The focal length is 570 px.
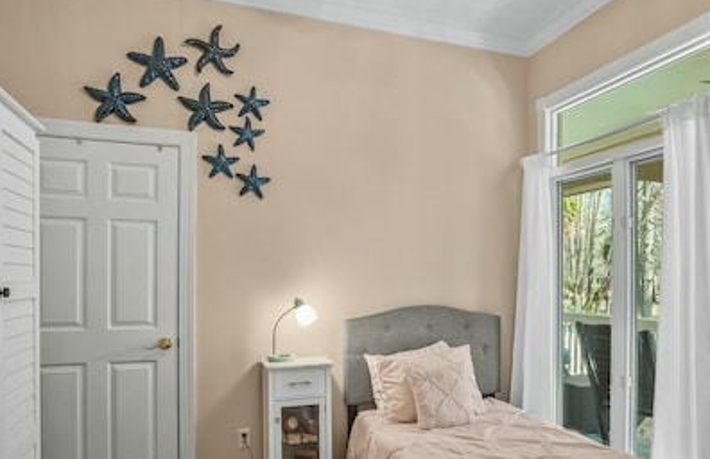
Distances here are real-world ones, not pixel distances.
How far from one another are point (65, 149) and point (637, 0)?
3.22 metres

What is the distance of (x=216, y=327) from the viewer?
3.45 meters

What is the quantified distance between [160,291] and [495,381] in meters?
2.23

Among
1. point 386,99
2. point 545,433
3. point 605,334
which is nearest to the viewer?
point 545,433

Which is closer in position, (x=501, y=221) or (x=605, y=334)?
(x=605, y=334)

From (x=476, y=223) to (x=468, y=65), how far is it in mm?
1116

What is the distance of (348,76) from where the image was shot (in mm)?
3803

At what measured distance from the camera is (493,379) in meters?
3.78

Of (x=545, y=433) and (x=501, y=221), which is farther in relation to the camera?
(x=501, y=221)

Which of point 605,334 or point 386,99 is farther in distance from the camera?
point 386,99

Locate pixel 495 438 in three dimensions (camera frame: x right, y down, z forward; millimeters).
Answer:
(700, 1040, 2686)

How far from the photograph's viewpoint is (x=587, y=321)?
135 inches

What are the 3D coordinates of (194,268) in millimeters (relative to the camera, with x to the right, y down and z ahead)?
(-915, 234, 3433)

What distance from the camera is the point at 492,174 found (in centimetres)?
402

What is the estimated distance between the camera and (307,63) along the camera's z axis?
147 inches

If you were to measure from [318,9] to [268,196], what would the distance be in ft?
4.01

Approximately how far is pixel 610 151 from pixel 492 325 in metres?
1.41

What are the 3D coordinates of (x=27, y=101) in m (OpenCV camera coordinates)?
(-1.72, -0.67, 3.34)

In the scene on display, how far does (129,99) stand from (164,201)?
59cm

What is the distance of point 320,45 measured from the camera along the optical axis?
377 centimetres

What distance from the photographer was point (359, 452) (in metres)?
3.15

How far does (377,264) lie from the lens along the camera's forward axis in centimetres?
374

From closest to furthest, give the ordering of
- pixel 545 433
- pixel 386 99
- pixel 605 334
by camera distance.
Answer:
1. pixel 545 433
2. pixel 605 334
3. pixel 386 99
